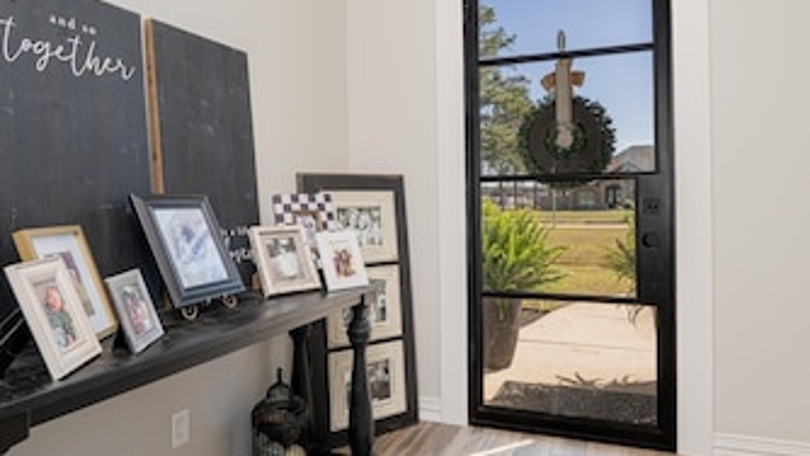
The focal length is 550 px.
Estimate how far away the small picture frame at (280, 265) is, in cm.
199.6
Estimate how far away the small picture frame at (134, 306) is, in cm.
130.0
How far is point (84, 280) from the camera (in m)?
1.312
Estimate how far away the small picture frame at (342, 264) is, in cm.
216.0
